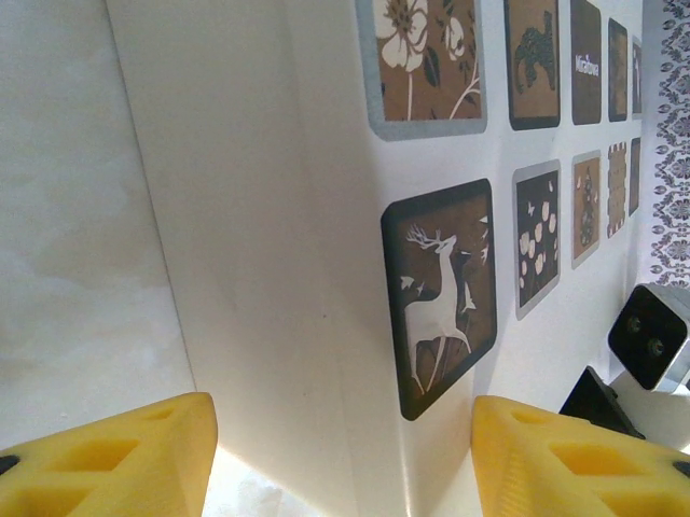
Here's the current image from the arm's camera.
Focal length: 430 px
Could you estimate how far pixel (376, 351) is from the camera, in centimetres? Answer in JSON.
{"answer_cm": 7.2}

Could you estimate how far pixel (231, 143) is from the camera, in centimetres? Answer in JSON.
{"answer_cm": 8.4}

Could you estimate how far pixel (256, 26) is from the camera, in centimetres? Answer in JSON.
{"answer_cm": 7.2}

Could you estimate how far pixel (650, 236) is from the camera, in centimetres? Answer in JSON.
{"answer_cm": 63.7}

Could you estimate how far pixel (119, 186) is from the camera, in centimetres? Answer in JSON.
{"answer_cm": 11.7}

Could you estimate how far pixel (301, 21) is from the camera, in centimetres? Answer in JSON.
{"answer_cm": 6.5}

